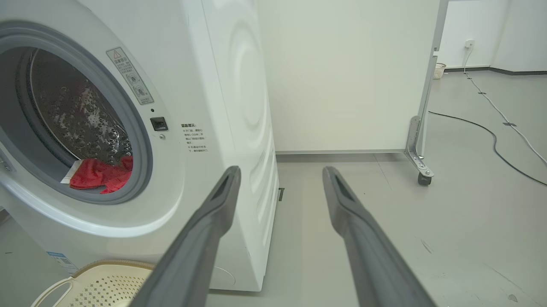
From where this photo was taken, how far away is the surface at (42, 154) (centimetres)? 44
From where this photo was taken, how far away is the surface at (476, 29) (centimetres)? 217
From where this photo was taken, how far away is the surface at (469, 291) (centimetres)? 48
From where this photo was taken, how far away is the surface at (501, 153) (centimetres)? 94
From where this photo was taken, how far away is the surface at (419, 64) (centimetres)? 75
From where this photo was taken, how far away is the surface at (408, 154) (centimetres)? 93
